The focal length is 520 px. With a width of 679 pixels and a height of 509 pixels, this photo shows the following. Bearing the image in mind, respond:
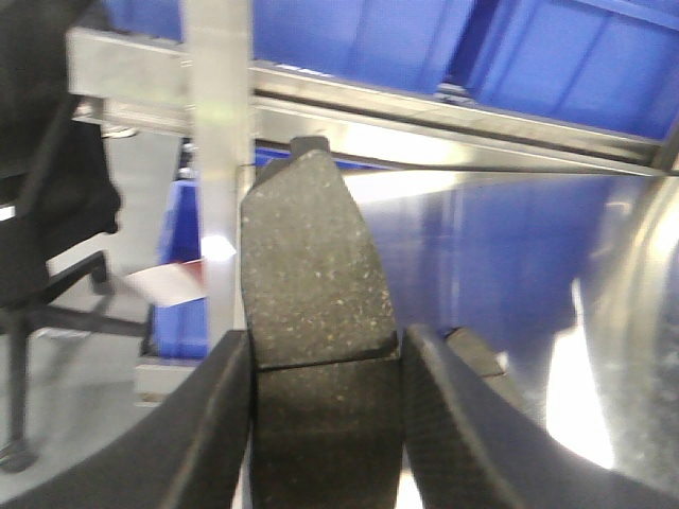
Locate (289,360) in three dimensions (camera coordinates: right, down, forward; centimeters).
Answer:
(-0.9, 2.7, 11.2)

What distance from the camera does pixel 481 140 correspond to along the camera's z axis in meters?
0.67

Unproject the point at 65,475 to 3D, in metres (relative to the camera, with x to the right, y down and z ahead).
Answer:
(-0.031, 0.029, 0.063)

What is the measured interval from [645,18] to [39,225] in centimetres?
97.5

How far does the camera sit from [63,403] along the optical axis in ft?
3.98

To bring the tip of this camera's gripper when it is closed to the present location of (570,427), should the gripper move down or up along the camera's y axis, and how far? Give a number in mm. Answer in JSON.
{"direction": "down", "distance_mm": 102}

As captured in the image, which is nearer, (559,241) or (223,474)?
(223,474)

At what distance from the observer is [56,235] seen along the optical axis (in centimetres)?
98.1

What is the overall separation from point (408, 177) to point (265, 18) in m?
0.27

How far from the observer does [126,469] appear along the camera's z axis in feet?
0.21

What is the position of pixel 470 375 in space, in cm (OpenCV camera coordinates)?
(2.5, 2.6, 9.5)

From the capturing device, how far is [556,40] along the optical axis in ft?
2.25

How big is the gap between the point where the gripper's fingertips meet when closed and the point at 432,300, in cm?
34.5

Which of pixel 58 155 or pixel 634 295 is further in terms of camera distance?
pixel 58 155

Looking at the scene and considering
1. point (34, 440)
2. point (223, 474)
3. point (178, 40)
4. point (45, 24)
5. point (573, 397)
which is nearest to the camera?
point (223, 474)

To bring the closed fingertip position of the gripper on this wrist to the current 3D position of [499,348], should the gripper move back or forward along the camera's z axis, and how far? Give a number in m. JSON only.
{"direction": "forward", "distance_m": 0.294}

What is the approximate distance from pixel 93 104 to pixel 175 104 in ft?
0.32

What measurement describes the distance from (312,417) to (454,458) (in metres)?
0.04

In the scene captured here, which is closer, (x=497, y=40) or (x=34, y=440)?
(x=497, y=40)

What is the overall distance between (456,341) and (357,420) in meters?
0.31

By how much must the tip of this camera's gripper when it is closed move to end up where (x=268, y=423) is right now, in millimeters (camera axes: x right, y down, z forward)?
(-13, 11, -6)

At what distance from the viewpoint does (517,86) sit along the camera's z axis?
0.72 meters

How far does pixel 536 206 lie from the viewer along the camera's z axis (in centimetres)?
60.0

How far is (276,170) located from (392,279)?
0.35 metres

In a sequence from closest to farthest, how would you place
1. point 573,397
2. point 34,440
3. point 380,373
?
point 380,373 → point 573,397 → point 34,440

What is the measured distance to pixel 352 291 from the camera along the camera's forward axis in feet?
0.39

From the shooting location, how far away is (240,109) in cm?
57.5
